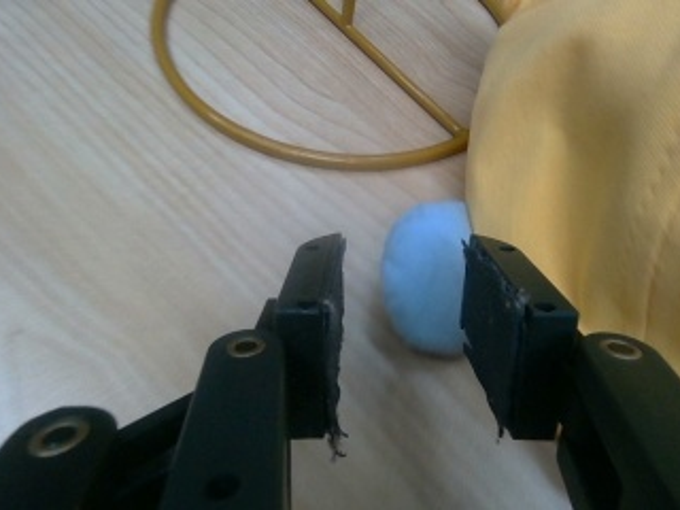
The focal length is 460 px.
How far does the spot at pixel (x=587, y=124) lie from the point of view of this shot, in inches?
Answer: 4.6 inches
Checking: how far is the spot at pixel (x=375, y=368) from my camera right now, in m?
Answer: 0.131 metres
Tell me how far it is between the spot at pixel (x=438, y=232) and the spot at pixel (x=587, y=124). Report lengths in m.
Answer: 0.047 metres
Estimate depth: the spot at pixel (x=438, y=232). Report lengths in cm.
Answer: 12.5 centimetres
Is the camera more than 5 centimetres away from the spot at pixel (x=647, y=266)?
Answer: Yes
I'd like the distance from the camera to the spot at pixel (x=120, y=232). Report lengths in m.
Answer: 0.145 metres
